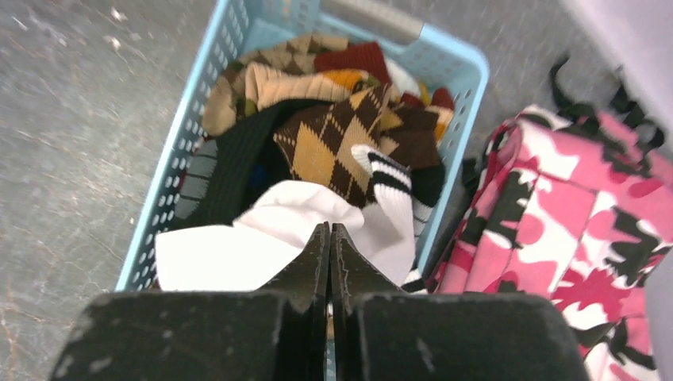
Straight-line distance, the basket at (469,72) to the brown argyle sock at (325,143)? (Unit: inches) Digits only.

5.3

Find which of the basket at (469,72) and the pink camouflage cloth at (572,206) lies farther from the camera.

pink camouflage cloth

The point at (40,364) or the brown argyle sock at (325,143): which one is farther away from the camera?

point at (40,364)

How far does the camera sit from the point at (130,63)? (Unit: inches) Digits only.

12.0

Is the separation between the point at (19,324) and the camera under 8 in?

no

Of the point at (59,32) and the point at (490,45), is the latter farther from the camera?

yes

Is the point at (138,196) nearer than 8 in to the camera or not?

no

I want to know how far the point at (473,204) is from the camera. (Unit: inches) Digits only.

13.5

